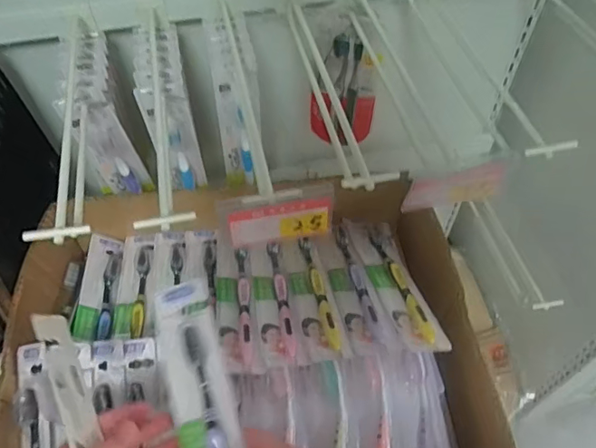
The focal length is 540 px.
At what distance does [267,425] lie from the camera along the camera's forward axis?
1.621 ft

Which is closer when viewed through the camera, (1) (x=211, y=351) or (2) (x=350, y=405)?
(1) (x=211, y=351)

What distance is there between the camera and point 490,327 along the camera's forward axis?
1004 mm

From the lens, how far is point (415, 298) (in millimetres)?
527

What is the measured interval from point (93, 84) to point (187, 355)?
259mm

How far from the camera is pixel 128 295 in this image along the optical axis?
1.888 feet

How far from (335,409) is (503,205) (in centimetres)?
54.8

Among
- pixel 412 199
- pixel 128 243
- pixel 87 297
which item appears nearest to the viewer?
pixel 412 199

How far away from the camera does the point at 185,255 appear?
61.3cm

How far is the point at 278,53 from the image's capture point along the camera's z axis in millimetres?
629

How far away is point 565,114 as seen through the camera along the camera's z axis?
31.23 inches

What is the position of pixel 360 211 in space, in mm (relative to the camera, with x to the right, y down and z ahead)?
(80, -16, 685)

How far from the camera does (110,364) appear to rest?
484 mm

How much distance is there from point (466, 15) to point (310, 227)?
1.286 feet

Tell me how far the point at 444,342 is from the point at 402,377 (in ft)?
0.171

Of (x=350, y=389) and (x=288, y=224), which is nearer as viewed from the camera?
(x=288, y=224)

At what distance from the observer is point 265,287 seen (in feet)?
1.802

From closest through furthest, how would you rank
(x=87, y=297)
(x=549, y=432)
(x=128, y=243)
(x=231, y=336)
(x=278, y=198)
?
(x=278, y=198) → (x=231, y=336) → (x=87, y=297) → (x=128, y=243) → (x=549, y=432)

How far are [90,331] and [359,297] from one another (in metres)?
0.271

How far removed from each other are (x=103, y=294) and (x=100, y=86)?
222 millimetres

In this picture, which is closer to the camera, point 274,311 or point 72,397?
point 72,397

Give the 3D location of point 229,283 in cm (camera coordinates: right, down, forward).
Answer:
(-7.0, 6.1, 55.5)

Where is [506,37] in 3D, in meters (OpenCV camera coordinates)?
(0.264, -0.235, 0.683)
